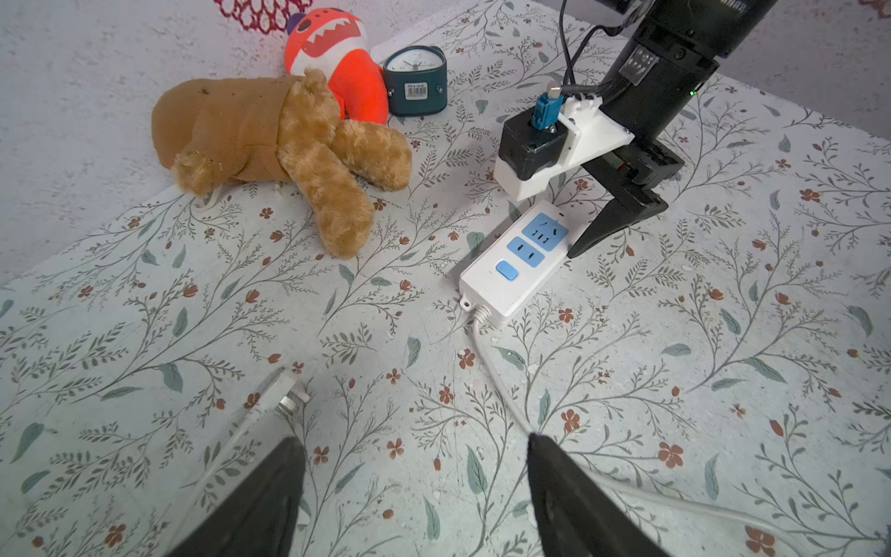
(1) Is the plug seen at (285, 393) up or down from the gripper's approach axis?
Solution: down
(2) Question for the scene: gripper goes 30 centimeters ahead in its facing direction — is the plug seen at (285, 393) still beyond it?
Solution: No.
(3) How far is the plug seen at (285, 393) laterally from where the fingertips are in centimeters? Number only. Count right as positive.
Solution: -11.8
